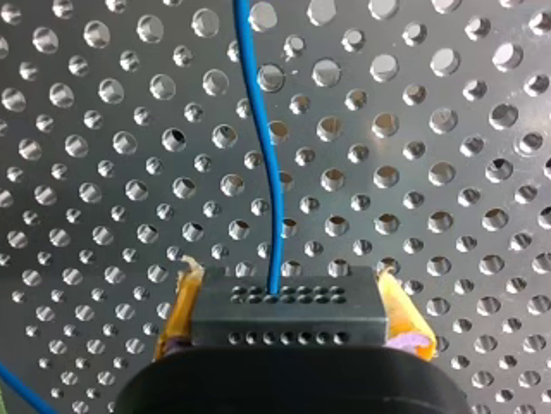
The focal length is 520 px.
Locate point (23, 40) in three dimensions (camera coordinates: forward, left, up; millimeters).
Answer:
(192, 92, 60)

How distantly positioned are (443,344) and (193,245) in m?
0.118

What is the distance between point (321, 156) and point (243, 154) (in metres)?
0.030

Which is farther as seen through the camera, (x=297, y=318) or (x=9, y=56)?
(x=9, y=56)

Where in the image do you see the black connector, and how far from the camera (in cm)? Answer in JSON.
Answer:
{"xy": [288, 333], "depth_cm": 11.6}

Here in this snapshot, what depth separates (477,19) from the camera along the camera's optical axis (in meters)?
0.175

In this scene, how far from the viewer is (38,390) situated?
271 mm

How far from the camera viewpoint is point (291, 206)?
0.207m

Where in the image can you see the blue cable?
(262, 130)

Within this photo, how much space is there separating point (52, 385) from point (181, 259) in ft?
0.360

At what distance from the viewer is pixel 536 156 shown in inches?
7.36

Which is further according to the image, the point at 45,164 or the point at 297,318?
the point at 45,164

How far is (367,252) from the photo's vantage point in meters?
0.213

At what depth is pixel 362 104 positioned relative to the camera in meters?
0.188

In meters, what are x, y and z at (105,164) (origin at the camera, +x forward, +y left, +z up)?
(0.211, 0.068, 0.017)

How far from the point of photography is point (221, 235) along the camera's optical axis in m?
0.217

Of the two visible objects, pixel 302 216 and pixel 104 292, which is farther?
pixel 104 292

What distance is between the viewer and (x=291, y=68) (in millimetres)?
184

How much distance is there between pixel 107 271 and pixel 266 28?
0.127m
